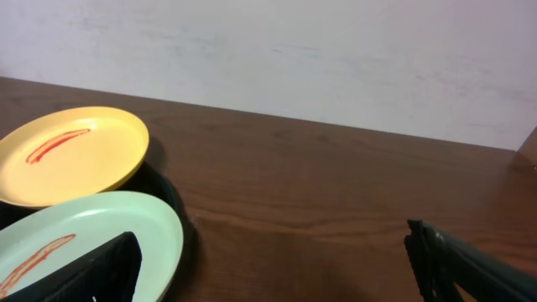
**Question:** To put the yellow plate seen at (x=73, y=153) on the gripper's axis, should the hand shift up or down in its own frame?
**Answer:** down

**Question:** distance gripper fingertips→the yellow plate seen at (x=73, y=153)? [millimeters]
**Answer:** around 373 millimeters

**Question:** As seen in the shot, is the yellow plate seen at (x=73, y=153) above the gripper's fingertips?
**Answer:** yes

